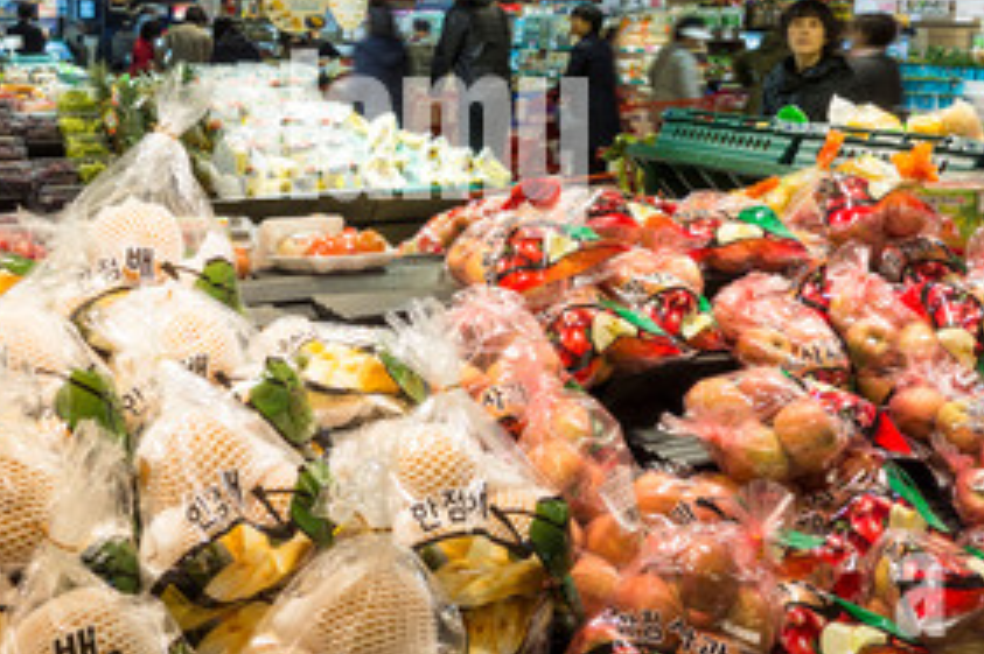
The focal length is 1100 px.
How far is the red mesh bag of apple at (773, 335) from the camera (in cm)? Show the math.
Edge pixels: (741, 277), (844, 385)
Actual size ≈ 25.1 cm
Size in pixels = sqrt((844 - 741)^2 + (385 - 277)^2) = 149 px
Distance from the camera = focal length * actual size / size in pixels = 1100 * 25.1 / 149 = 185.3 cm
